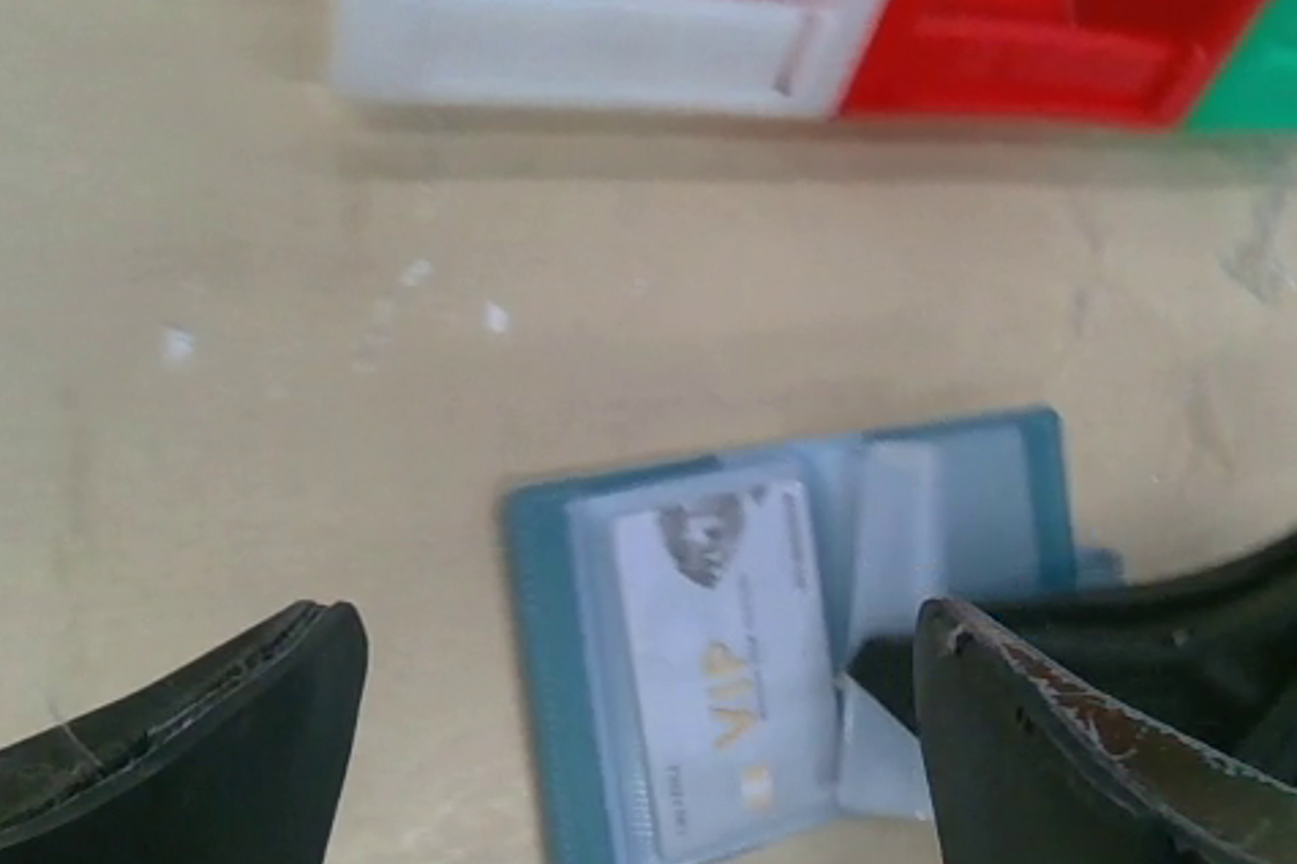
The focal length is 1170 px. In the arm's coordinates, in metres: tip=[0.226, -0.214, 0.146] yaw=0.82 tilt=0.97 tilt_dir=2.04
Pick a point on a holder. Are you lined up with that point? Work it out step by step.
Holder: at (543, 663)
Where the gripper would land if lowered vertically: (388, 566)
Gap right in the picture ≈ 0.036 m
Gap up in the picture ≈ -0.024 m
Picture right, in the arm's axes = (cos(yaw), sin(yaw)) = (cos(0.82), sin(0.82)) = (0.682, 0.731)
Picture up, in the arm's axes = (-sin(yaw), cos(yaw)) = (-0.731, 0.682)
Move = gap right · picture right + gap up · picture up = 0.036 · (0.682, 0.731) + (-0.024) · (-0.731, 0.682) = (0.042, 0.010) m
Goal = tip + move = (0.226, -0.214) + (0.042, 0.010) = (0.268, -0.204) m
Length of the move = √(0.042² + 0.010²) = 0.043 m
Lined up (within 0.02 m)? 0.043 ≥ 0.02, so no
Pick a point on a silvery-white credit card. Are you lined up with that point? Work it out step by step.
Silvery-white credit card: at (720, 650)
Where the gripper would land if lowered vertically: (388, 566)
Gap right in the picture ≈ 0.081 m
Gap up in the picture ≈ -0.022 m
Picture right, in the arm's axes = (cos(yaw), sin(yaw)) = (cos(0.82), sin(0.82)) = (0.682, 0.731)
Picture up, in the arm's axes = (-sin(yaw), cos(yaw)) = (-0.731, 0.682)
Move = gap right · picture right + gap up · picture up = 0.081 · (0.682, 0.731) + (-0.022) · (-0.731, 0.682) = (0.071, 0.044) m
Goal = tip + move = (0.226, -0.214) + (0.071, 0.044) = (0.297, -0.170) m
Length of the move = √(0.071² + 0.044²) = 0.084 m
Lined up (within 0.02 m)? 0.084 ≥ 0.02, so no
